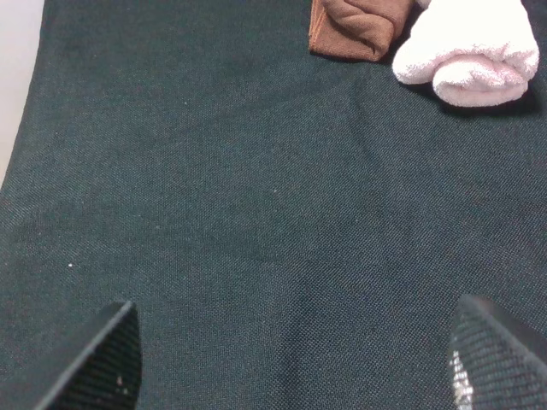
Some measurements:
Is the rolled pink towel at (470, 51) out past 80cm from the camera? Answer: no
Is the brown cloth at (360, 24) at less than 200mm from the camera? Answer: no
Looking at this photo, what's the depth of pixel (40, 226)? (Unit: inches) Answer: Around 16.3in.
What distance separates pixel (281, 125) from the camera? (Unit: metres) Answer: It's roughly 0.460m from the lens.
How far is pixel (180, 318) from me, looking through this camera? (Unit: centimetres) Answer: Pixel (180, 318) sits about 37.0cm away.
